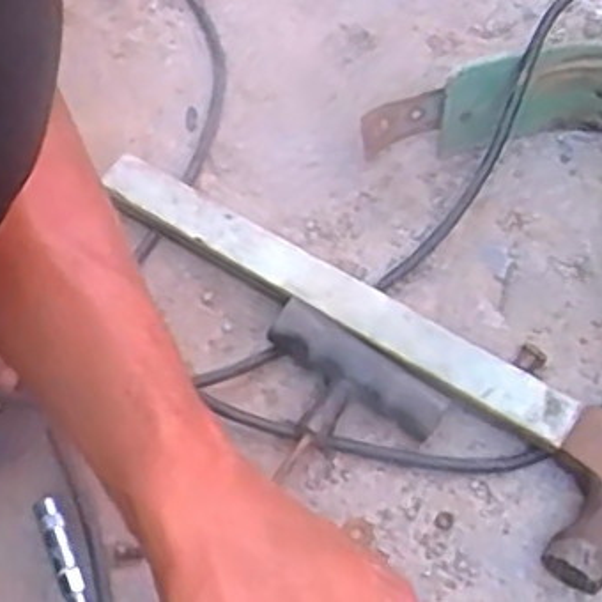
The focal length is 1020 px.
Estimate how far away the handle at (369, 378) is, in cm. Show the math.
Edges: (276, 317), (438, 423)
Actual size ≈ 9.8 cm
Size in the image = sqrt((438 - 276)^2 + (423 - 317)^2) = 194 px
Distance = focal length * actual size / size in the image = 1020 * 9.8 / 194 = 51.5 cm
